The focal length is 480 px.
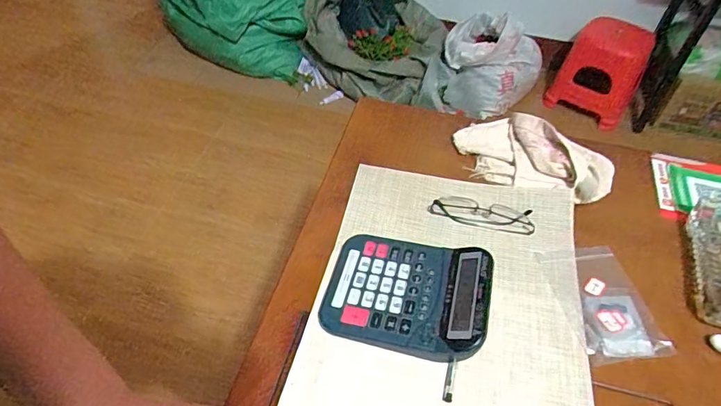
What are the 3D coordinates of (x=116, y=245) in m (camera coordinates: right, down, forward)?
(-0.738, 0.127, 1.453)

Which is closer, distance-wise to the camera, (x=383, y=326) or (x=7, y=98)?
(x=383, y=326)

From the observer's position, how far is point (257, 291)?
1.378 m

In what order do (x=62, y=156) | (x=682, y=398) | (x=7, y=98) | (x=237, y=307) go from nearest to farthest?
(x=682, y=398), (x=237, y=307), (x=62, y=156), (x=7, y=98)

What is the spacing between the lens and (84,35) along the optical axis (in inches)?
88.91

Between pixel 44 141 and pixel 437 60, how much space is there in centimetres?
145.0

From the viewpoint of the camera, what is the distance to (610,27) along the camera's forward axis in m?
1.572

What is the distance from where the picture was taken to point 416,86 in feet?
6.020

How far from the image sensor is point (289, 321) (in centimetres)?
53.2

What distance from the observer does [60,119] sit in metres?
1.799

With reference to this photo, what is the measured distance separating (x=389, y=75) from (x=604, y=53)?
2.441 feet

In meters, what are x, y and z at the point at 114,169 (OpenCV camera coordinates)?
(-0.844, -0.113, 1.645)

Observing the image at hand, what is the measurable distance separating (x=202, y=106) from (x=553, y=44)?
4.491 ft

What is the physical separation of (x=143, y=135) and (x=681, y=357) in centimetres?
174.3

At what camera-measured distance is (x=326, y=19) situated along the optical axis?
1.855 metres

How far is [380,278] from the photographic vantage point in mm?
549

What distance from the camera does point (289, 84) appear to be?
1.956m

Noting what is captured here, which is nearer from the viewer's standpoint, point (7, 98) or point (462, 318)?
point (462, 318)

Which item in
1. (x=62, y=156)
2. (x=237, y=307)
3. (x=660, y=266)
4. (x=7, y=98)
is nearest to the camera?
(x=660, y=266)

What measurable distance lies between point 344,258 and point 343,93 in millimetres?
1407

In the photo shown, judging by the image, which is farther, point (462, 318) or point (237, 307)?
point (237, 307)

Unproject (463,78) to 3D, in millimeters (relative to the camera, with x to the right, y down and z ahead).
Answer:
(385, -465, 1792)

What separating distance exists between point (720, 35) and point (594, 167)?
3.906 feet
